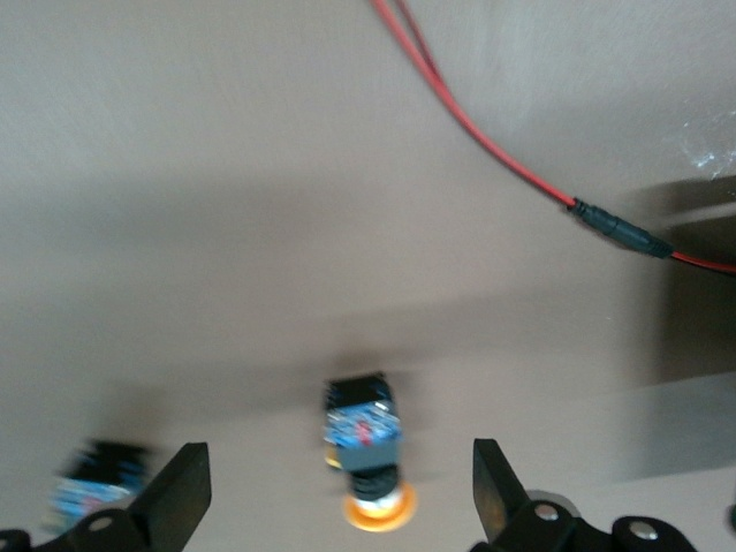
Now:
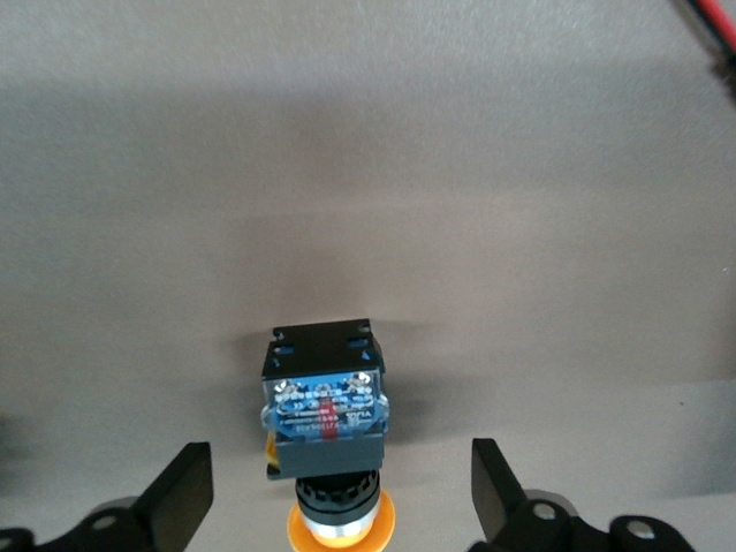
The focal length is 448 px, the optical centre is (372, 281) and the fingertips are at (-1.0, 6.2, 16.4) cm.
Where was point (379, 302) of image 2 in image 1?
[389, 360]
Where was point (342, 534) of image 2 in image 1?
[378, 507]
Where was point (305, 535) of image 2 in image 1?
[355, 511]
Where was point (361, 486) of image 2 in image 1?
[387, 475]
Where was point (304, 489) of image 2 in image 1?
[352, 479]
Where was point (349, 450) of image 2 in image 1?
[377, 451]
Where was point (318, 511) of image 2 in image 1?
[361, 492]
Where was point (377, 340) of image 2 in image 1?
[389, 384]
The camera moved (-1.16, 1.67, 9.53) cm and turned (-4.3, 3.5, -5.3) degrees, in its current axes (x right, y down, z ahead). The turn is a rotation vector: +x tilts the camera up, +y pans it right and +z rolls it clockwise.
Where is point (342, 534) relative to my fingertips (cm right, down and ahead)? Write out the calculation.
In image 1: (378, 507)
Lens distortion: small
Without the rotation = (378, 507) rotated by (4.3, -3.5, 5.3) degrees = (332, 465)
Shift in y = 465 - 534 = -69 px
Pixels from centre = 465 - 281 = 184 px
Depth = (focal length * move down - pixels from centre * move ahead) / shift = (448 * 1.67 - 184 * 9.53) / (-69) = (748.16 - 1753.52) / (-69) = -1005.36 / (-69) = 14.6 cm
Right of the camera = (x - centre x) * depth / focal length = (342 - 372) * 14.6 / 448 = -1.0 cm
Down from the camera = (y - centre y) * depth / focal length = (534 - 281) * 14.6 / 448 = 8.2 cm
From the fingertips = (right, down, depth) - fingertips = (-1.0, 8.2, 14.6) - (-1.0, 6.2, 16.4) = (0.0, 2.0, -1.8) cm
Between the fingers? no
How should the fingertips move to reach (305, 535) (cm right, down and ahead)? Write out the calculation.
In image 1: (355, 511)
Lens distortion: small
Without the rotation = (355, 511) rotated by (4.3, -3.5, 5.3) degrees = (309, 467)
Shift in y = 467 - 535 = -68 px
Pixels from centre = 467 - 281 = 186 px
Depth = (focal length * move down - pixels from centre * move ahead) / shift = (448 * 1.67 - 186 * 9.53) / (-68) = (748.16 - 1772.58) / (-68) = -1024.42 / (-68) = 15.1 cm
Right of the camera = (x - centre x) * depth / focal length = (305 - 372) * 15.1 / 448 = -2.3 cm
Down from the camera = (y - centre y) * depth / focal length = (535 - 281) * 15.1 / 448 = 8.6 cm
From the fingertips = (right, down, depth) - fingertips = (-2.3, 8.6, 15.1) - (-1.0, 6.2, 16.4) = (-1.3, 2.4, -1.3) cm
Between the fingers? no
